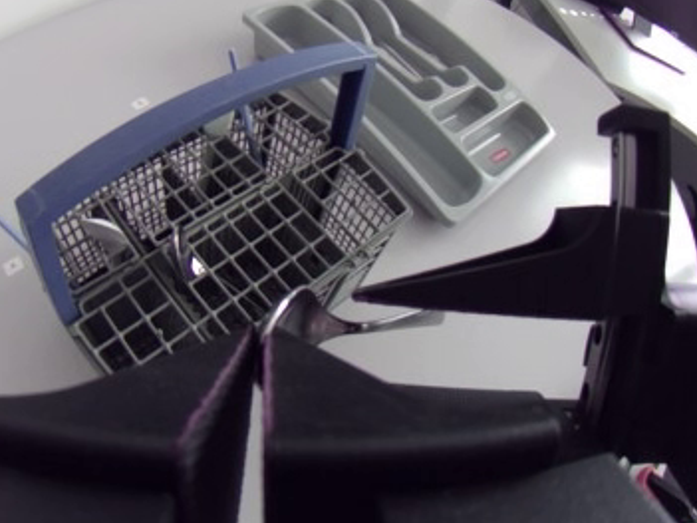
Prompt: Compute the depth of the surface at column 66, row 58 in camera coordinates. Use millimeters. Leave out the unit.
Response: 451

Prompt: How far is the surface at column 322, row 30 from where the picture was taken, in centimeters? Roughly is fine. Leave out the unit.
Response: 52

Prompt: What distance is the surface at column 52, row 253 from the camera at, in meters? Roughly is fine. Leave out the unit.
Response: 0.16

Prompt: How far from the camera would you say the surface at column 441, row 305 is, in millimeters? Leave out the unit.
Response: 132

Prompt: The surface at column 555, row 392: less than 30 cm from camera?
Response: no

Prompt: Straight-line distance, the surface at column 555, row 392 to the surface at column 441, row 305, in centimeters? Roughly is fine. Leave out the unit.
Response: 35

